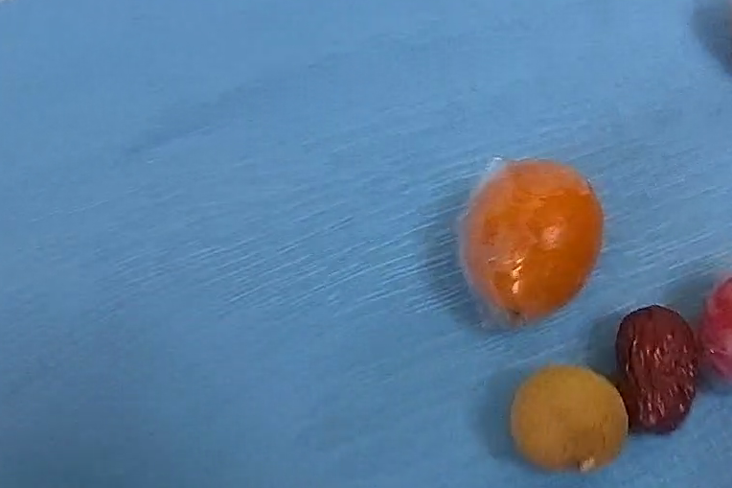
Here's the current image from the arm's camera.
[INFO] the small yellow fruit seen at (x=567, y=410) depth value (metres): 0.154
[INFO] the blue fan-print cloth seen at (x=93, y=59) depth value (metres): 0.222
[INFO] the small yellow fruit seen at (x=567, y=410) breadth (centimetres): 2.7
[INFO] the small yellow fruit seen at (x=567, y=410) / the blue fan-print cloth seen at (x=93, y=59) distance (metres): 0.196
